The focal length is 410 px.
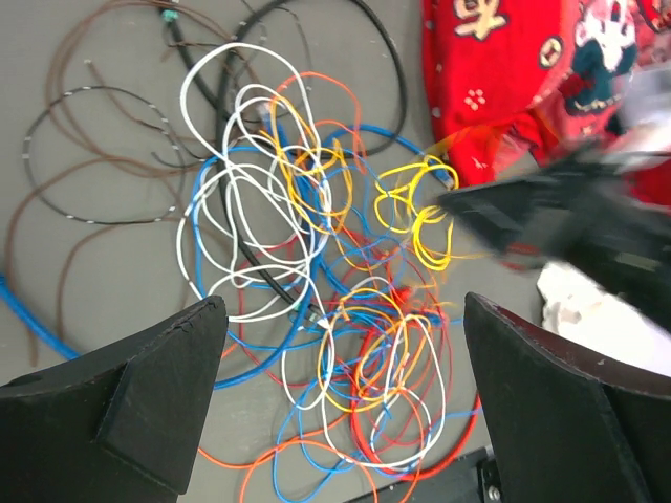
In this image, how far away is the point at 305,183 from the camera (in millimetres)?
391

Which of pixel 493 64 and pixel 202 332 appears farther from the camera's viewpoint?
pixel 493 64

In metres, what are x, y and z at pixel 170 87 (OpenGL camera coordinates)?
(-0.142, 0.137, -0.338)

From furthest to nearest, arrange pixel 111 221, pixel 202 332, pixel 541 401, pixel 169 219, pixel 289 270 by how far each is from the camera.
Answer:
pixel 289 270 → pixel 169 219 → pixel 111 221 → pixel 202 332 → pixel 541 401

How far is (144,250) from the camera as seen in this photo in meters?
0.31

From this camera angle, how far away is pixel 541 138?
61.6 cm

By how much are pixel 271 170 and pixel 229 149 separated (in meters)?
0.04

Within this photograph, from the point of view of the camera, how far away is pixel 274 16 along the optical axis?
408 mm

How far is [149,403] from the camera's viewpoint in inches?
3.62

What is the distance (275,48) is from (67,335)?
0.31 m

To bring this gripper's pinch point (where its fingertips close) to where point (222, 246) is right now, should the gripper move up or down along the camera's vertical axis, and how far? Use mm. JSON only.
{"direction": "up", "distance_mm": 24}

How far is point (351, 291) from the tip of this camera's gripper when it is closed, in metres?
0.26

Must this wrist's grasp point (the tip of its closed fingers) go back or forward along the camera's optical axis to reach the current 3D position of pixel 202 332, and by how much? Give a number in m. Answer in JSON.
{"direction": "back", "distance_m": 0.024}

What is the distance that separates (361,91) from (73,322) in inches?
14.11

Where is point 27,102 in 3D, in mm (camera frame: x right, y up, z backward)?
(-217, 104, -281)

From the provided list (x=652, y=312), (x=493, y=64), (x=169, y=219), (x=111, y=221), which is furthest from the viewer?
(x=493, y=64)

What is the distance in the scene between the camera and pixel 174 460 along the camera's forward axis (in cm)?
10.5

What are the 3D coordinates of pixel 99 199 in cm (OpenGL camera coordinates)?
(-17.7, 3.8, -29.7)

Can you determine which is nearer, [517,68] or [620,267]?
[620,267]

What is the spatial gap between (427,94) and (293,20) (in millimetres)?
193

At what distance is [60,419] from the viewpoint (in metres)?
0.06

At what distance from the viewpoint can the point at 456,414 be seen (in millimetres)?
473

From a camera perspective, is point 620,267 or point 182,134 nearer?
point 620,267

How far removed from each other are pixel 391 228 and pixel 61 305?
31.1cm

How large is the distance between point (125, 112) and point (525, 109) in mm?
486

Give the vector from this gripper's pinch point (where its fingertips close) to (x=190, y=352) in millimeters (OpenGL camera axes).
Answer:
(-43, -9, 34)

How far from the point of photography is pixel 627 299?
257 millimetres
